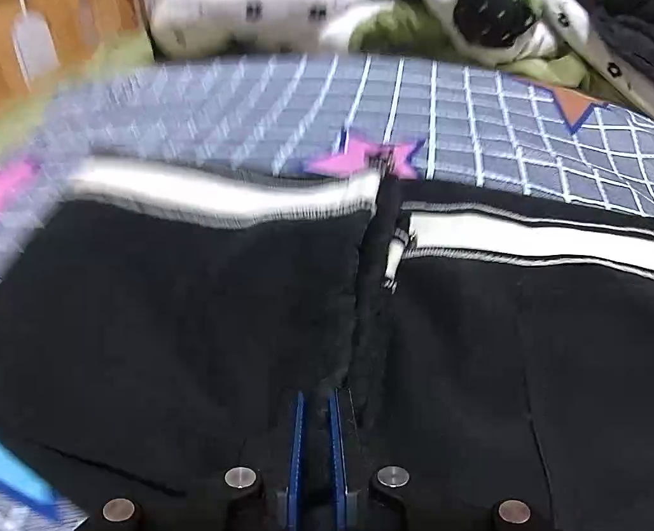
**From the camera's point of view, is the point at (233,247) or the point at (541,44) farther away? Reply in plain English.**
The point at (541,44) is deeper.

**For the point at (266,2) and the point at (76,348), whose distance to the camera is larger? Reply in plain English.**
My answer is the point at (266,2).

**Find the depth of the point at (511,295). Reply in plain English.**
About 21.1 cm.

**Less than 9.6 cm between the lens and the point at (436,305)? True or false?**
False

**How far is the point at (118,275) from me, looking through this camera? Reply in plain English.**
It's roughly 23.2 cm from the lens.

**What is the Euclidean distance between the point at (76,348) and the point at (436,305)? Reply in plain English.**
Roughly 21.4 cm in a straight line.

